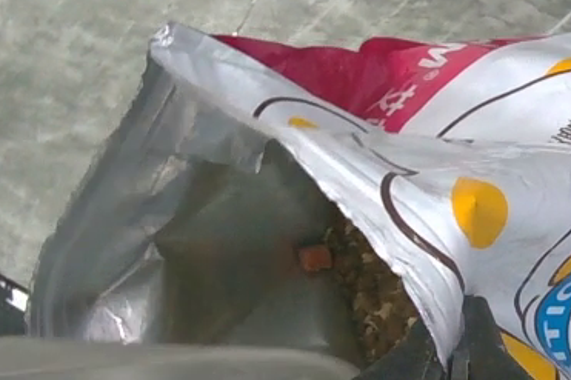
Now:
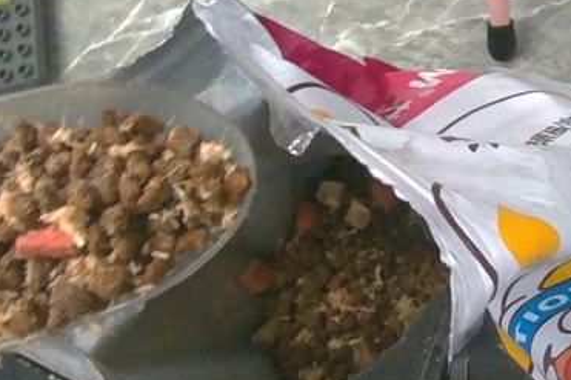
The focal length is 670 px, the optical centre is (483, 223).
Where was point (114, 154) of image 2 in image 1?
moved
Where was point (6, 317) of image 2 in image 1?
moved
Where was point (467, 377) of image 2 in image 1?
on the gripper
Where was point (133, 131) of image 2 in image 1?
moved
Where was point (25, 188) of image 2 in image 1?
moved
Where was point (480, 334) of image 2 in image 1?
on the gripper
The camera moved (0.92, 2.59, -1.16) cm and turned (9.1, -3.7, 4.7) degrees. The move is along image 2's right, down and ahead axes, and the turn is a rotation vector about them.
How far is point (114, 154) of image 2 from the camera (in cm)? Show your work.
Match in image 1: it moved, so can't triangulate
Depth by eye ≈ 15.8 cm
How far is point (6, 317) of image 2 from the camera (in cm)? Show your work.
Match in image 1: it moved, so can't triangulate
Depth by eye ≈ 15.0 cm
